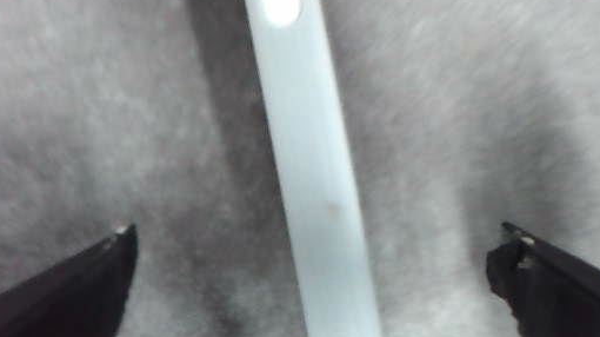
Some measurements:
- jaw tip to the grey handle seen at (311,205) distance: 16 millimetres
